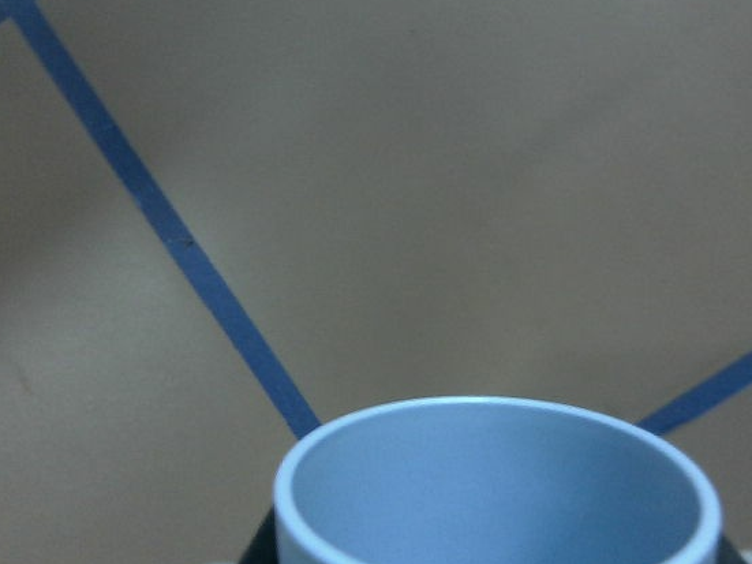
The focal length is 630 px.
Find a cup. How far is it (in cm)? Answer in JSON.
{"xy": [431, 499], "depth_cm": 15.2}
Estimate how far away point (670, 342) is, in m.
0.221
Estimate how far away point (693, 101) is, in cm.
21.6
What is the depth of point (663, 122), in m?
0.217
